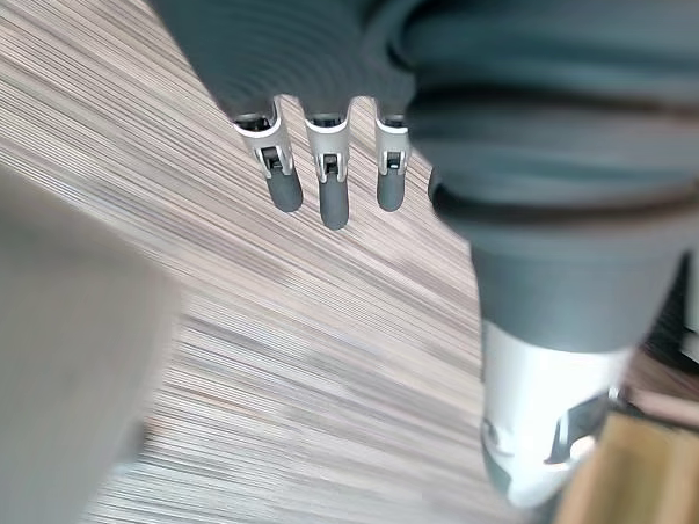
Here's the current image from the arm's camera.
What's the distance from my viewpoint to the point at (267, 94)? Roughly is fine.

Estimated at 9 centimeters.

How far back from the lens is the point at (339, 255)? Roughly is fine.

I'd estimate 62 centimeters.

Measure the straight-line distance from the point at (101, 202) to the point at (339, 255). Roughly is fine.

~35 centimeters

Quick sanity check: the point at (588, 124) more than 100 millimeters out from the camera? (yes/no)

no

